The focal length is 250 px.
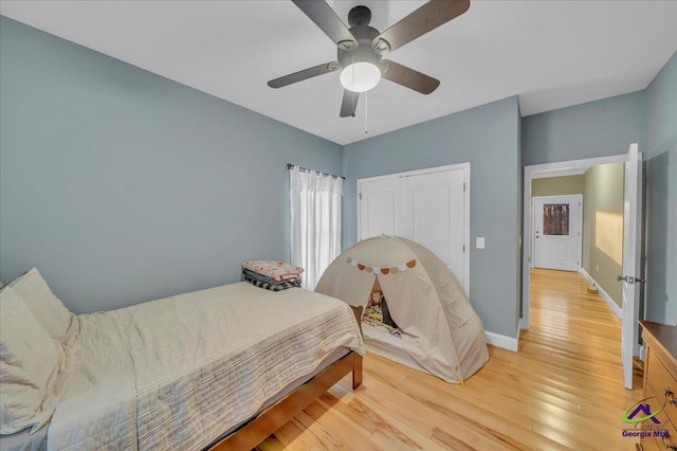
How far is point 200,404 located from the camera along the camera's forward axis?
1.08m

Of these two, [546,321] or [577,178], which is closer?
[546,321]

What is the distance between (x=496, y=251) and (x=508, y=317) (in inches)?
26.1

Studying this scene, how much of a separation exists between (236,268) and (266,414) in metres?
1.54

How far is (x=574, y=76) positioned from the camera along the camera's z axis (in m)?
2.07

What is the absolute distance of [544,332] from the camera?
2834 mm

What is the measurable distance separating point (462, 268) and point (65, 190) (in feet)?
11.5

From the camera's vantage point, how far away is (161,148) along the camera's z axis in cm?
207

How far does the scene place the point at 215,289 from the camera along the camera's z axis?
2.24 m

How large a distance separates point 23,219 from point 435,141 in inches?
140

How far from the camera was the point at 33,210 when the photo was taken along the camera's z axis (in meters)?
1.56

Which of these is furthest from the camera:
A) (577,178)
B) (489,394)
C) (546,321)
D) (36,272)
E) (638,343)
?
(577,178)

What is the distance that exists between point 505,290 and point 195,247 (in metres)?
3.06

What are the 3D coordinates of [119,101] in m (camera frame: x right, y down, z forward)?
(-1.67, -0.95, 1.88)

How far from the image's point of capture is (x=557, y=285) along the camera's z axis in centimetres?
479

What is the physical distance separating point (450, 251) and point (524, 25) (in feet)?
6.68

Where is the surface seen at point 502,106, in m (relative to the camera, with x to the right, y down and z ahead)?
(1.65, -1.19, 2.47)

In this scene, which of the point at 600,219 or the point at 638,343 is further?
the point at 600,219

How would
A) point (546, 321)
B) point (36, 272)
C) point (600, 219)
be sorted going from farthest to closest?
point (600, 219), point (546, 321), point (36, 272)

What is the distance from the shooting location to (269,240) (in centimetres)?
289

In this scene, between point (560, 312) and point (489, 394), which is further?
point (560, 312)

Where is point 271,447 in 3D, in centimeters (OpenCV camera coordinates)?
(-40, 130, 145)

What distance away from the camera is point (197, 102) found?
2.29 metres
